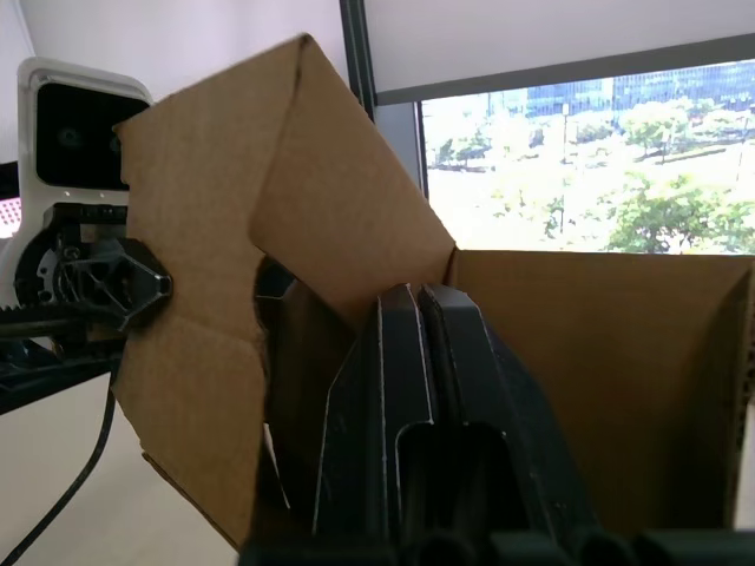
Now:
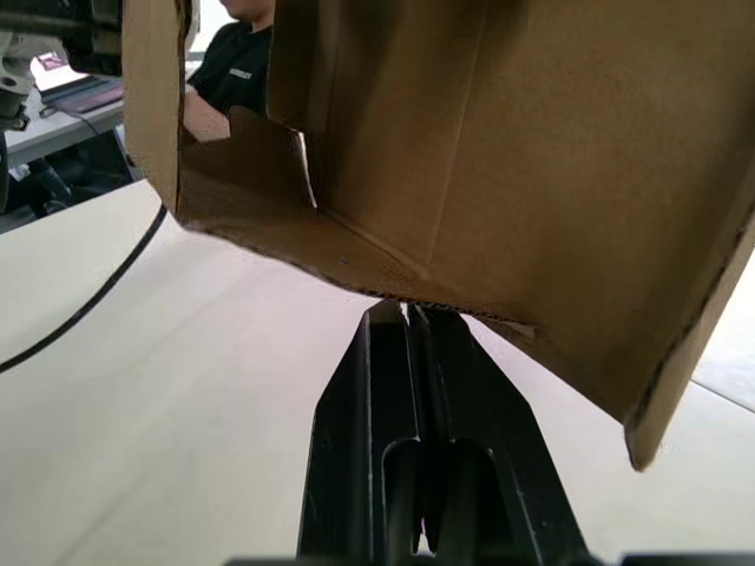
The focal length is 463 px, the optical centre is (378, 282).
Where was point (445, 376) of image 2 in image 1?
on the gripper
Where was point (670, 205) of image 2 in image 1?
moved
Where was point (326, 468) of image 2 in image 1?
on the gripper
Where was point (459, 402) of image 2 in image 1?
on the gripper
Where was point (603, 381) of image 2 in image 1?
on the gripper
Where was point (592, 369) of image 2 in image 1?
on the gripper
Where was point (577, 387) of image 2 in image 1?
on the gripper
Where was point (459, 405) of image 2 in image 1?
on the gripper
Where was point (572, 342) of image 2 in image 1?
on the gripper
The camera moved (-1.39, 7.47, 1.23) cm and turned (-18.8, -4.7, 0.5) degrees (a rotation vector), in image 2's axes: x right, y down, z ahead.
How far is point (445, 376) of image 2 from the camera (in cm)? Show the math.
In image 1: it moves with the camera, so can't triangulate
Estimated depth ≈ 6.9 cm
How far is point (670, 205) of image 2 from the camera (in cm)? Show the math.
In image 1: it moved, so can't triangulate
Estimated depth ≈ 7.6 cm
